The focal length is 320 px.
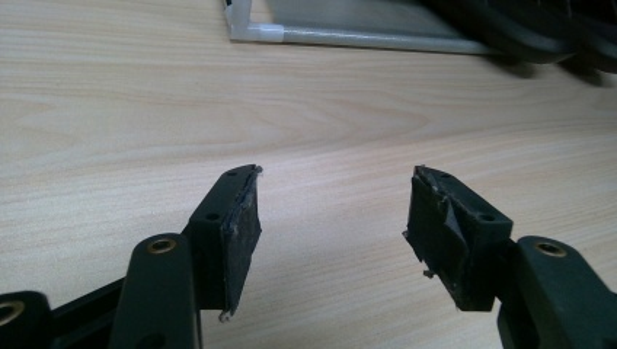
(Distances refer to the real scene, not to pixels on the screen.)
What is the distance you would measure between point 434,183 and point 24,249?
0.139 meters

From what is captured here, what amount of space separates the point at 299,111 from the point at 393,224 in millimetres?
84

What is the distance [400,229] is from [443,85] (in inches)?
5.65

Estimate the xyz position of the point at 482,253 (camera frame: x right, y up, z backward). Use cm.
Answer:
(4.0, -1.8, -7.2)

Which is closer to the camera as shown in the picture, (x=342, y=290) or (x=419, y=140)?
(x=342, y=290)

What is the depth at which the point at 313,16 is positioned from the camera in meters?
0.242

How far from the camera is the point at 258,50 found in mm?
209

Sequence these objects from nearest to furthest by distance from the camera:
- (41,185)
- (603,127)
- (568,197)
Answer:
(41,185) → (568,197) → (603,127)

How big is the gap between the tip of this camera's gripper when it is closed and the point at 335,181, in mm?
49

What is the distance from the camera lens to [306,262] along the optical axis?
133 millimetres

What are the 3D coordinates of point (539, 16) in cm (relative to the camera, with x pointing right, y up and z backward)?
(20.7, 14.2, -28.1)

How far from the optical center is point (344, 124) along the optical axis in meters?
0.189

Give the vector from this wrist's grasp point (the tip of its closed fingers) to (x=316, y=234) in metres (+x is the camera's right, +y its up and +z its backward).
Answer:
(-0.006, -0.019, -0.028)

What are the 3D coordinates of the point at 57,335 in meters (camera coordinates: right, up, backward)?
(-0.045, -0.029, -0.057)

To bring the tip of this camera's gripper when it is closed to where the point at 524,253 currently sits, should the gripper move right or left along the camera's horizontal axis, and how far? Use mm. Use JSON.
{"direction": "right", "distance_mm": 35}

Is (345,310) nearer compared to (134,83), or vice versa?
(345,310)

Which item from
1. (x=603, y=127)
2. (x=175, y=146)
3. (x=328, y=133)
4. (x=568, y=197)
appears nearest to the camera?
(x=175, y=146)

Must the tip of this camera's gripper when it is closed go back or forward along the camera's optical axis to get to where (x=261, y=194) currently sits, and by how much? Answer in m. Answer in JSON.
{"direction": "forward", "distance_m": 0.033}

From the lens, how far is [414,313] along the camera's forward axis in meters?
0.132

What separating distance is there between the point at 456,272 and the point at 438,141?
5.52 inches

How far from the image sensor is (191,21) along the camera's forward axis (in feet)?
0.689

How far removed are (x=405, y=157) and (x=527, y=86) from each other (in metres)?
0.180

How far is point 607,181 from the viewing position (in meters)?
0.225

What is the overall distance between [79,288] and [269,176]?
8.5 centimetres

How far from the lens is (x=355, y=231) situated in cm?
14.8

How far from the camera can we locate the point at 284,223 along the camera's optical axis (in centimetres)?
14.1
